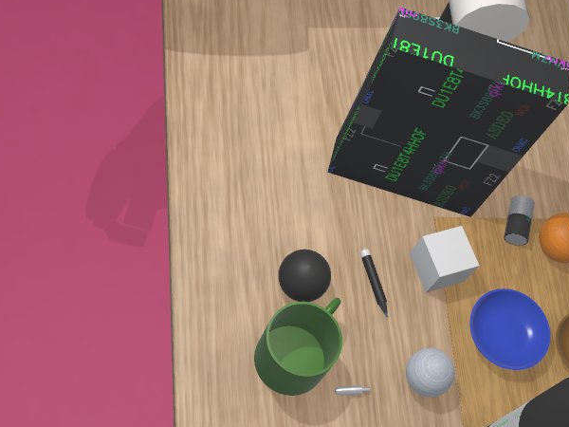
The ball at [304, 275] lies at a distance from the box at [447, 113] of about 0.26 m.
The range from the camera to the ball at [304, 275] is 1.22 m.
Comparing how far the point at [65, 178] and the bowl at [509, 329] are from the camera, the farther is the point at [65, 178].
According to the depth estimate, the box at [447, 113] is 1.17 m from the camera.
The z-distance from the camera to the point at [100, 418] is 1.95 m.
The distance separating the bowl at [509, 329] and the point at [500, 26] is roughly 0.40 m.
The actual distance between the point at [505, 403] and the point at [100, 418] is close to 0.95 m.
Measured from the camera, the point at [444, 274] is 1.26 m away.
